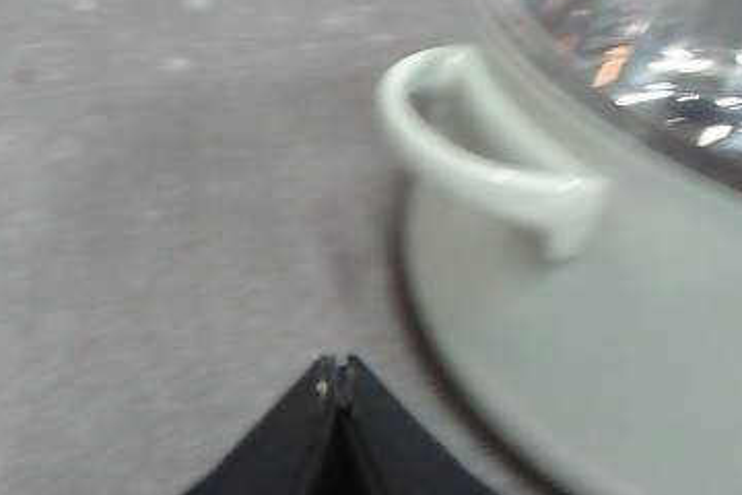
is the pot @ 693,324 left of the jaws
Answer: Nope.
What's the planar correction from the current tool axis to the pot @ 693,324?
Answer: 8.5 cm to the right / 3.5 cm down.
